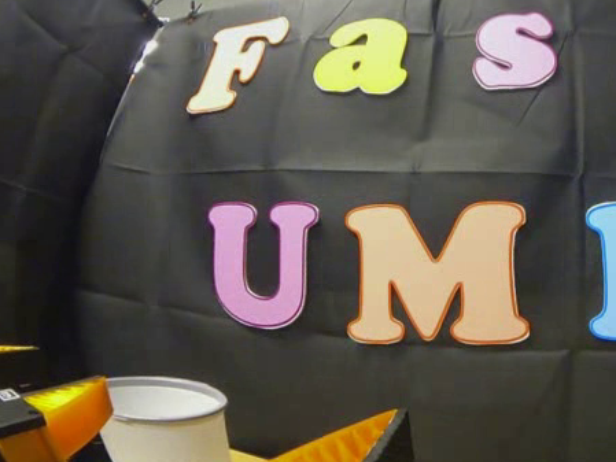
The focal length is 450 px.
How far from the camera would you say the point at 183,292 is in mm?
1030

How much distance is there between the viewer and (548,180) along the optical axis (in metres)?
0.741

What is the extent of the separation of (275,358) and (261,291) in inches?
6.24

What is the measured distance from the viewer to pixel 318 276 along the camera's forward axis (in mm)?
892

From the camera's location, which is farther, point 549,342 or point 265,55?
point 265,55

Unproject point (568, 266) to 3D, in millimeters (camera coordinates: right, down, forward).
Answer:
(466, 79, 692)

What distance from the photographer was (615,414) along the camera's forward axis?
597 millimetres

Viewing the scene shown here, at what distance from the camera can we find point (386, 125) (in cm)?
91.8

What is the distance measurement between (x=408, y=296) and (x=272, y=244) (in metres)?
0.321

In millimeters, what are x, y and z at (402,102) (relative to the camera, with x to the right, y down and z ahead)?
(193, -320, 919)

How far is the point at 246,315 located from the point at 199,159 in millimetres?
448

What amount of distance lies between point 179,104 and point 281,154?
434mm

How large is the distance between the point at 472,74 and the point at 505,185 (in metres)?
0.314

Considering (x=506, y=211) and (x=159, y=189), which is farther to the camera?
(x=159, y=189)

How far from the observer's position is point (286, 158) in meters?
0.995

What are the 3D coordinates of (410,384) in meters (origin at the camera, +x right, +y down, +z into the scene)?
(0.171, 0.328, 0.773)

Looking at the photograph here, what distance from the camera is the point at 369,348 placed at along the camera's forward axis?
2.691ft

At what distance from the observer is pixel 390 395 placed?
785 millimetres

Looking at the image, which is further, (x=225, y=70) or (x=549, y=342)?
(x=225, y=70)

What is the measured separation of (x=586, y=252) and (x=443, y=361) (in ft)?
1.172

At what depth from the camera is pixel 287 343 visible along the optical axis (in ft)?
2.933
